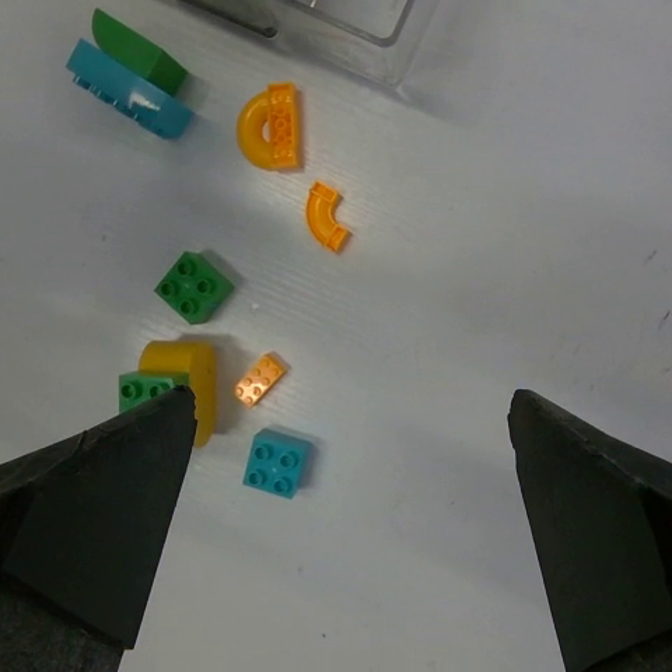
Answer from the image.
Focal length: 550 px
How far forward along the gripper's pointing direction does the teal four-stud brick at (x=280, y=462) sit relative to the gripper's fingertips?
About 6.7cm, forward only.
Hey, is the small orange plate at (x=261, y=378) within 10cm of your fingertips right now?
no
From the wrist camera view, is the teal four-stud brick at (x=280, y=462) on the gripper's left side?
yes
